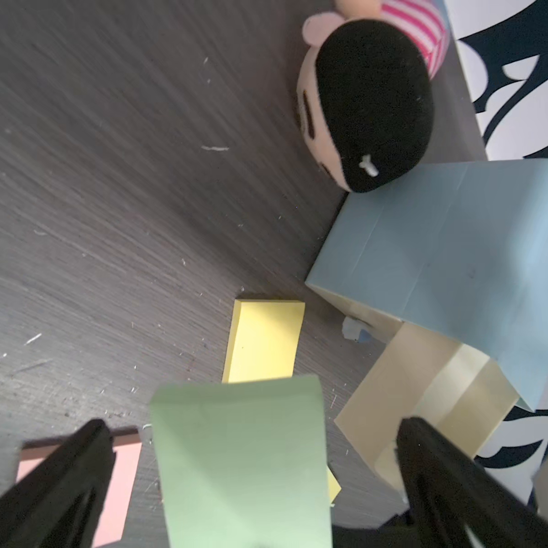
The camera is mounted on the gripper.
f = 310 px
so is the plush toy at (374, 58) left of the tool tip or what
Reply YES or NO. NO
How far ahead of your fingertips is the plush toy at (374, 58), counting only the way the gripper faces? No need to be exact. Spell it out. sixteen centimetres
